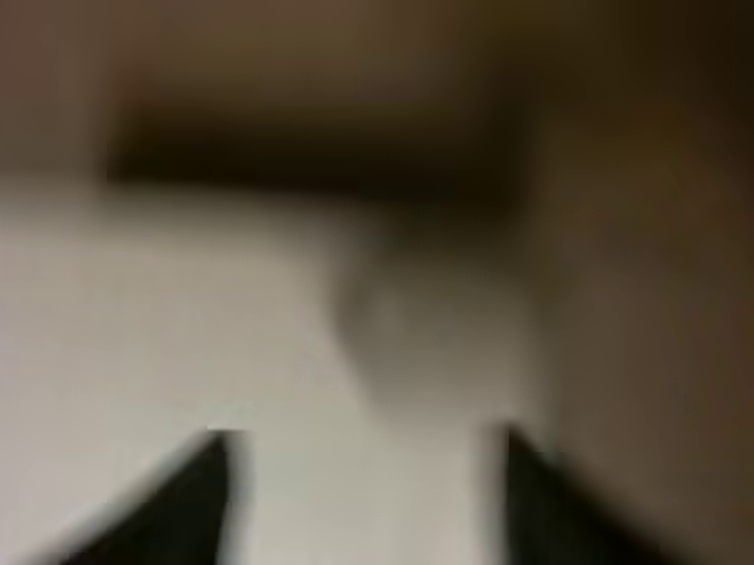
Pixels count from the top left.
Counting only the direction the gripper points, the container @ x=43, y=346 is ahead of the jaw tips by 14.9 cm.
Relative to my fingers, the container @ x=43, y=346 is on my left.
